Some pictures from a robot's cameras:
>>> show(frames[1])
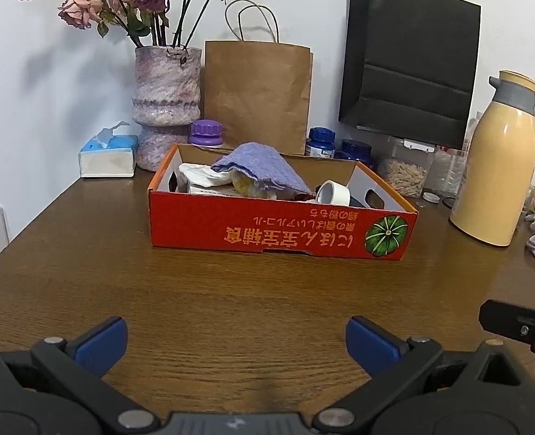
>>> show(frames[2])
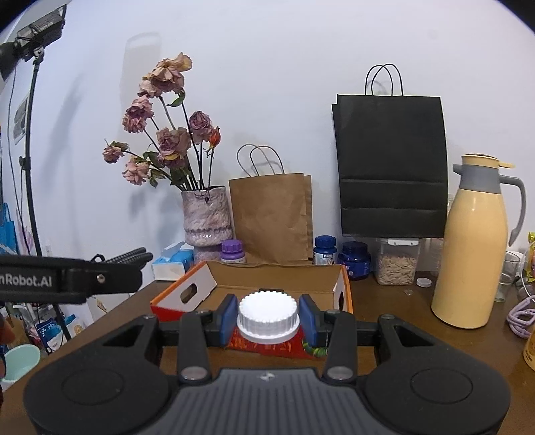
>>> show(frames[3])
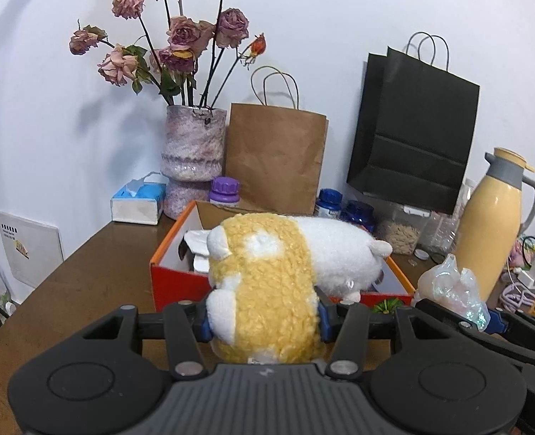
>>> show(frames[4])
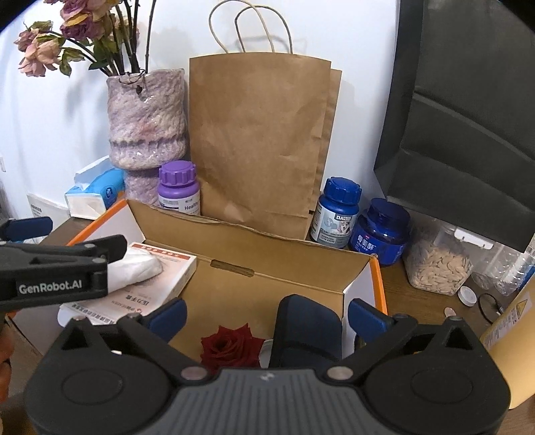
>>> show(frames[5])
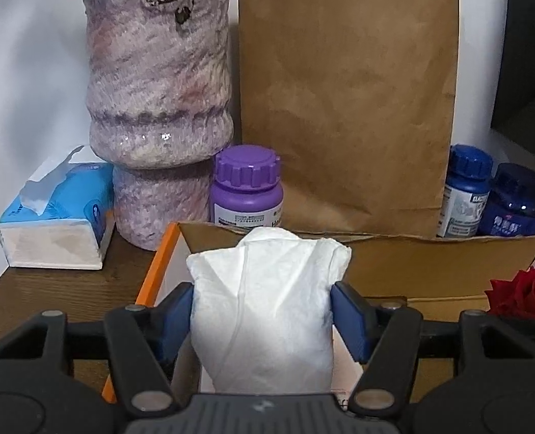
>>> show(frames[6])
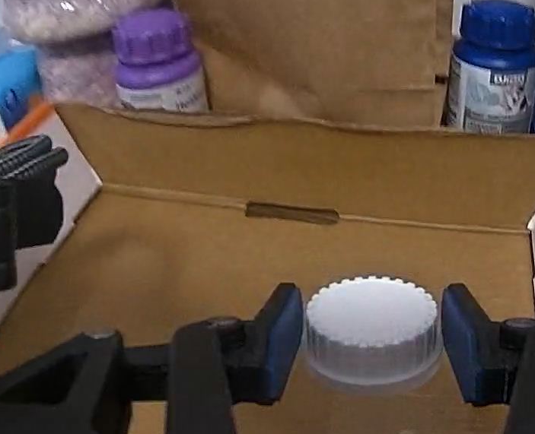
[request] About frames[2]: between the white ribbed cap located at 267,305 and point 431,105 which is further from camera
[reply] Point 431,105
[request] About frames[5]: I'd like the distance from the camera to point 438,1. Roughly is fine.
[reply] ~10 inches
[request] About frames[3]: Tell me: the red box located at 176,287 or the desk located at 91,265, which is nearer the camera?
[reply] The red box
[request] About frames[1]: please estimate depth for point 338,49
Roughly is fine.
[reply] ~26 inches
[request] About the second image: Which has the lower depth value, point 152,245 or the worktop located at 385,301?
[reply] The worktop located at 385,301
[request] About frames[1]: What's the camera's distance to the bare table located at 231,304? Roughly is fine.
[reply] ~12 inches
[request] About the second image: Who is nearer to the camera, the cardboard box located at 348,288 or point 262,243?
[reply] The cardboard box located at 348,288
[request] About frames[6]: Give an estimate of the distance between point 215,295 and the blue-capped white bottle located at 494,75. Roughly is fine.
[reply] ~9 inches
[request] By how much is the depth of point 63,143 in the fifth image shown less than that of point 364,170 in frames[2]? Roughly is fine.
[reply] 3 inches
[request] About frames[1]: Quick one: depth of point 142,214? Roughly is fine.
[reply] ~18 inches
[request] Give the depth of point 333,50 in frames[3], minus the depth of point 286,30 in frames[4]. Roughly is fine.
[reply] 10 inches
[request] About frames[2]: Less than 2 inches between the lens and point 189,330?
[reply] No
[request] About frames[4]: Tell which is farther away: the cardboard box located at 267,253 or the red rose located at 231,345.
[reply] The cardboard box
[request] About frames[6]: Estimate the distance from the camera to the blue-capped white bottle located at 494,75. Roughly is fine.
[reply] ~13 inches
